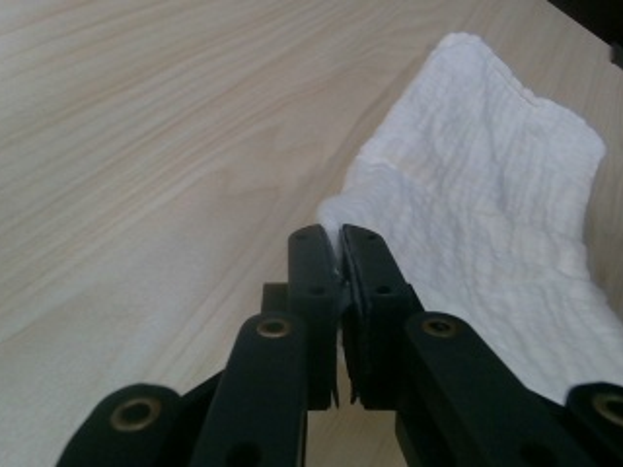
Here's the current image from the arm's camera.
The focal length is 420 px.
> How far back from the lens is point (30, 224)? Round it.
About 0.14 m.
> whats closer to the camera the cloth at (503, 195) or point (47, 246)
Point (47, 246) is closer to the camera.
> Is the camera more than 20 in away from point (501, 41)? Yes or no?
no
